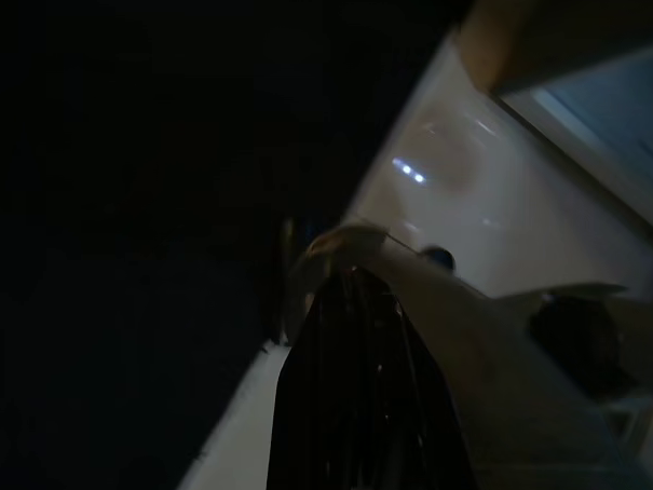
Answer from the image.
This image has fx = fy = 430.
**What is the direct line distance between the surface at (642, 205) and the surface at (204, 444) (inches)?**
Around 34 in.

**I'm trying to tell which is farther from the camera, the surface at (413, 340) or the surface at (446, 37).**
The surface at (446, 37).

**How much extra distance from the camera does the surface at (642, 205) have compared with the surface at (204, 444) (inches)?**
Around 8 in.

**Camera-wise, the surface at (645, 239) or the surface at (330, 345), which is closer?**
The surface at (330, 345).

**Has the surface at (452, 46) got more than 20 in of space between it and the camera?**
Yes.

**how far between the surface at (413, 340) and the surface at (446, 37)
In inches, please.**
Around 28 in.

